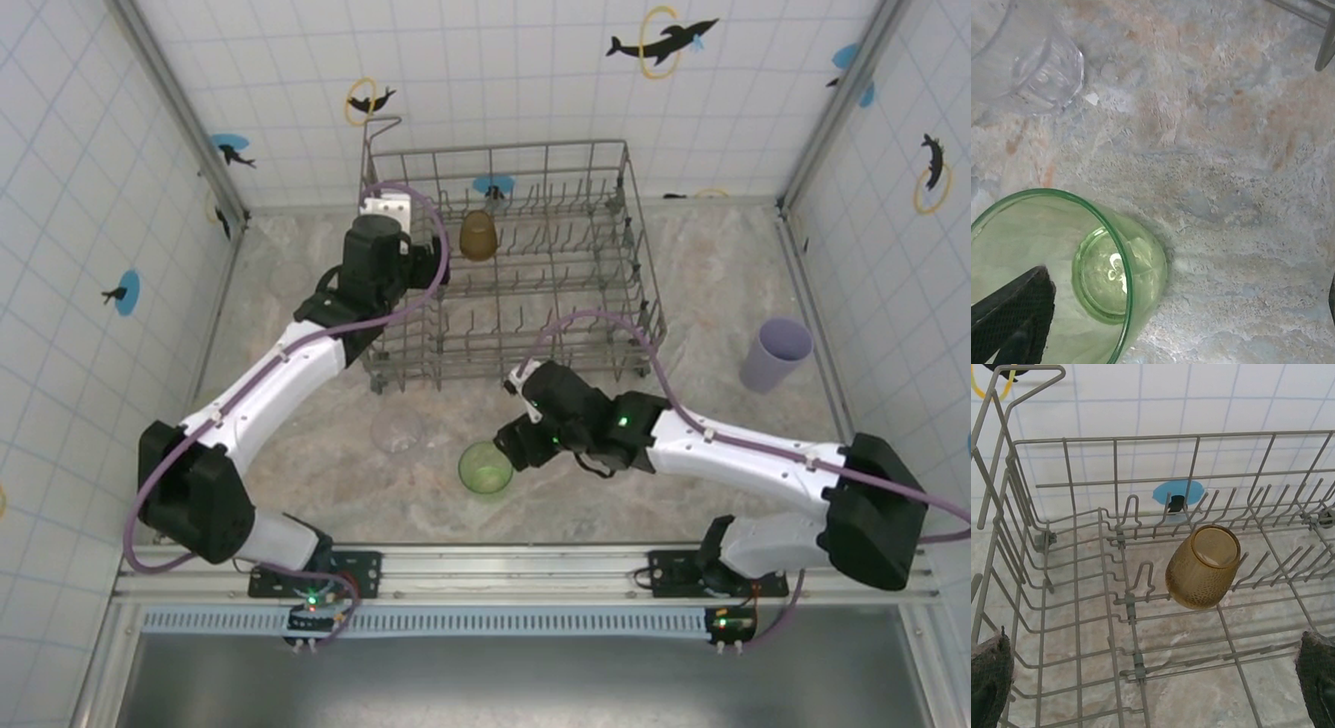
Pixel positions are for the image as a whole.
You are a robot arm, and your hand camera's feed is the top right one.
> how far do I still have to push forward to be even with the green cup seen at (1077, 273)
About 3.7 inches.
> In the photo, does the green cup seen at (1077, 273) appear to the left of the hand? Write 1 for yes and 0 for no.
1
